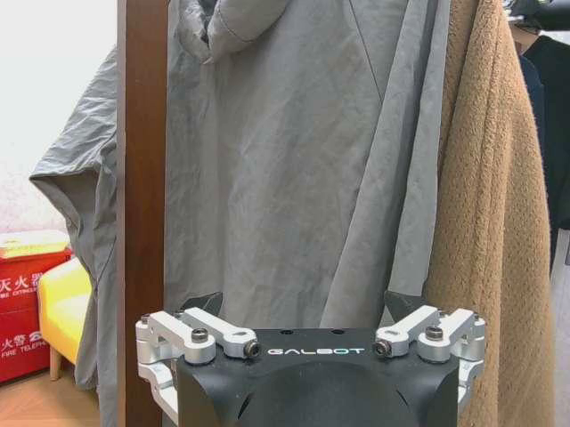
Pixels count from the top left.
Q: How far does point <164, 197> lie from the point of view of this shot?
A: 33.3 cm or so.
Q: Estimate how far point <420, 141> lies from the slanted post at <143, 214> in the physical scene.
A: Roughly 24.4 cm in a straight line.
Q: camera to the slanted post at <143, 214> distance pls
A: The camera is 32.4 cm from the slanted post at <143, 214>.
Q: Which object, point <13, 129> or point <371, 293>, has more distance to the camera?
A: Point <13, 129>, it's more distant.
Q: What's the distance to point <266, 90> from the camera position?
A: Maybe 29.4 cm.
Q: I'd like to know how much farther point <256, 153> is than point <420, 141> from where the camera is.
A: It's 6.5 cm farther away.
Q: How far is point <31, 341> away from point <13, 129>?
A: The distance is about 85.8 cm.
